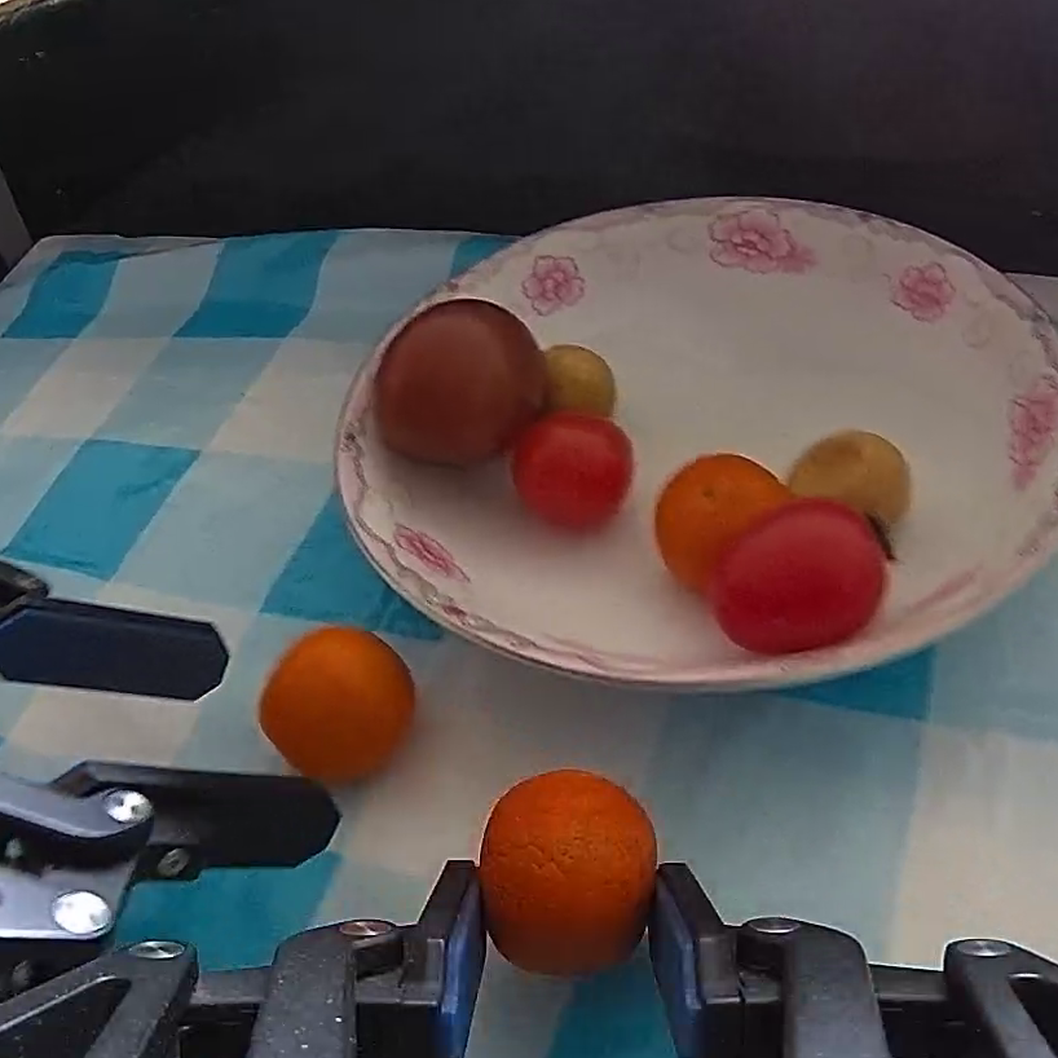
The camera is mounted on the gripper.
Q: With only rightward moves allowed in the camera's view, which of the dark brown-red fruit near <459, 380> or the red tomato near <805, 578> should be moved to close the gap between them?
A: the dark brown-red fruit
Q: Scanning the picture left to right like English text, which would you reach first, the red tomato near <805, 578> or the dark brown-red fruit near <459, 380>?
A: the dark brown-red fruit
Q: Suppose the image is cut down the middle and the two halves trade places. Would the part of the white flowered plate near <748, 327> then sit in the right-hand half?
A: no
